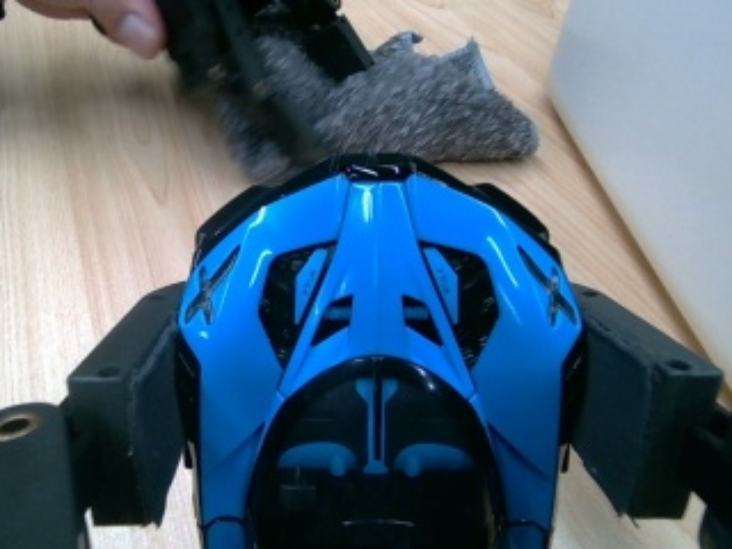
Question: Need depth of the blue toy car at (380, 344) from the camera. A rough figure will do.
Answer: ~72 millimeters

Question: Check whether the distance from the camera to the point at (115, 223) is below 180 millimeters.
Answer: no

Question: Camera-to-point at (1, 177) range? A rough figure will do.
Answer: ~244 millimeters

